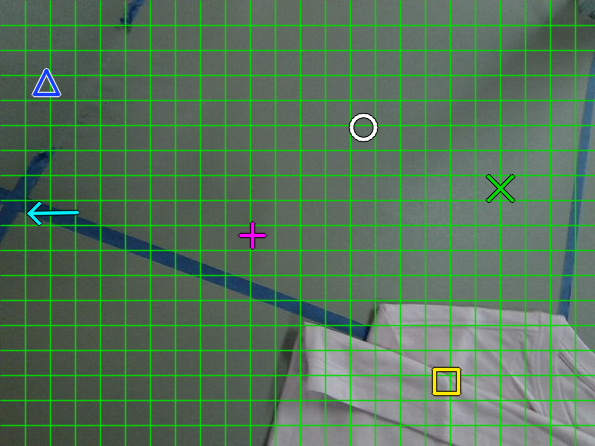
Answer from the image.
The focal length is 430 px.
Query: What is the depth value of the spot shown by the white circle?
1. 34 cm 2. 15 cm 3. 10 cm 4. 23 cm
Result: 1
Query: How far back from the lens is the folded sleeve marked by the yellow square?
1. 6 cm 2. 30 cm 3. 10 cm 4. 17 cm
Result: 2
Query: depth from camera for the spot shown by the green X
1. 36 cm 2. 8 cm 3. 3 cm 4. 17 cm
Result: 1
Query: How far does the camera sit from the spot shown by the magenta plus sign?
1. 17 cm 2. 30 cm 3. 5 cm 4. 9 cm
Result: 2
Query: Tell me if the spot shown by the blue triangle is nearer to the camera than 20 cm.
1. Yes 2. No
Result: 2
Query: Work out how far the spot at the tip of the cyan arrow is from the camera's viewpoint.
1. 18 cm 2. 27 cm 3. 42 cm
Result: 2
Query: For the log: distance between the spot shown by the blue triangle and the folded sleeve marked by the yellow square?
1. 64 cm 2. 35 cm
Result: 2
